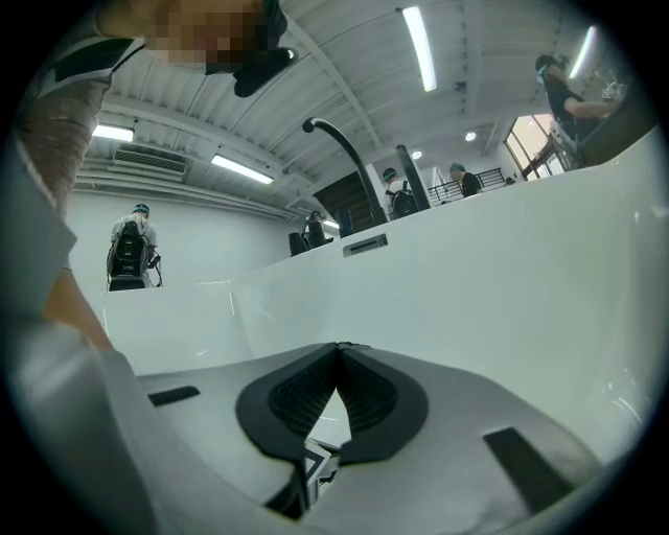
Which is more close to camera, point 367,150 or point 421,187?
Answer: point 421,187
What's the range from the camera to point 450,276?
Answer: 0.26 m
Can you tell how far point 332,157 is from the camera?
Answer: 2.94 m
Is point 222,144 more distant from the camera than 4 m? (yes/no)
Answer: no
